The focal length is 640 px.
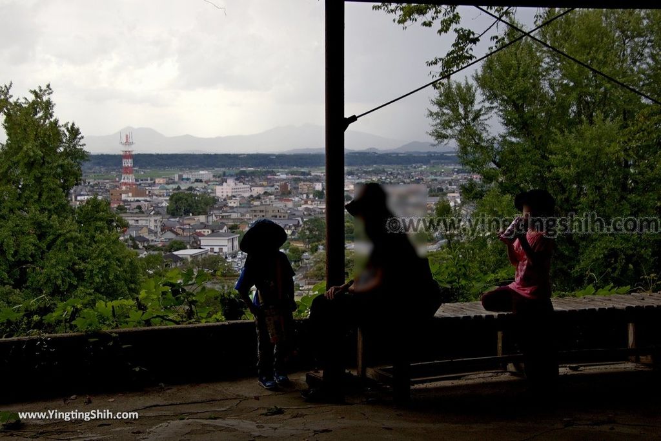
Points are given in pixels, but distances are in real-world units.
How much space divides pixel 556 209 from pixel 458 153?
471 centimetres

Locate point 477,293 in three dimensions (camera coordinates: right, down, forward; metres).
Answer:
(1.71, 0.84, 7.46)

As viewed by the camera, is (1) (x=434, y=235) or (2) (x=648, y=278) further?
(1) (x=434, y=235)

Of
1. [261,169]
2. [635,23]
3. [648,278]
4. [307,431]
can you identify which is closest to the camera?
[307,431]

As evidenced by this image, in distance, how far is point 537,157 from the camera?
1000 inches

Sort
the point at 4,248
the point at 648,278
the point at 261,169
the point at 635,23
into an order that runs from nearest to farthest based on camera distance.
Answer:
the point at 648,278 < the point at 261,169 < the point at 635,23 < the point at 4,248

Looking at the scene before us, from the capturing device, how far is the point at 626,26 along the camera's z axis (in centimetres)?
2395

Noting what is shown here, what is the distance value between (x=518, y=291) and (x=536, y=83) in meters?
23.1

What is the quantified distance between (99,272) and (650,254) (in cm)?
2222

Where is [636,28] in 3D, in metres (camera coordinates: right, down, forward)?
(11.15, -7.03, 23.47)

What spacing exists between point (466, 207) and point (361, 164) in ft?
52.7

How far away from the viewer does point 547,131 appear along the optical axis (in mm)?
25859

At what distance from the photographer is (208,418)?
467cm

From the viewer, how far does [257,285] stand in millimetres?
5391

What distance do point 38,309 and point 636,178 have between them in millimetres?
21747

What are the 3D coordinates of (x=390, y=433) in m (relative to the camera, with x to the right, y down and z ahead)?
(0.37, 1.32, 3.97)

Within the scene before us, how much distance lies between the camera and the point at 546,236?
477 cm

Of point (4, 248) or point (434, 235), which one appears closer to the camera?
point (434, 235)

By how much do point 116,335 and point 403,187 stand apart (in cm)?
289

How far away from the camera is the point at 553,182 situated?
25297mm

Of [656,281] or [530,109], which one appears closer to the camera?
[656,281]

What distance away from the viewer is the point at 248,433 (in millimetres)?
4121

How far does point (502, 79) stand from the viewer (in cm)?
2581
